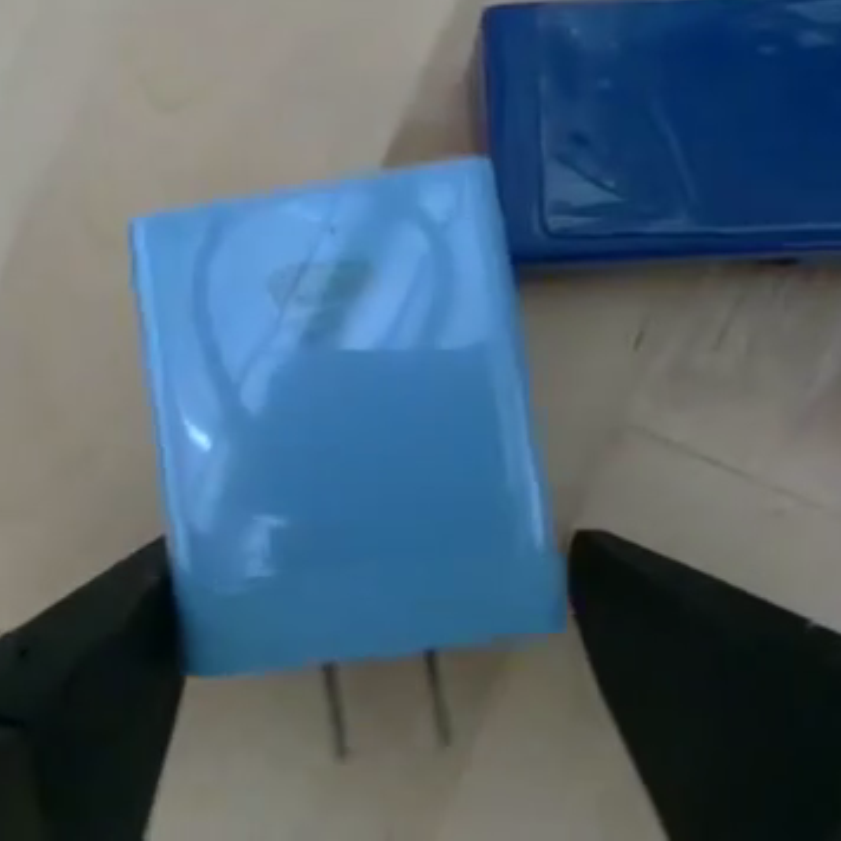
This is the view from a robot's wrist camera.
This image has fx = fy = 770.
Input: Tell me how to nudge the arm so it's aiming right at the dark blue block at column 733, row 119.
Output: 4.1 centimeters right / 5.9 centimeters up
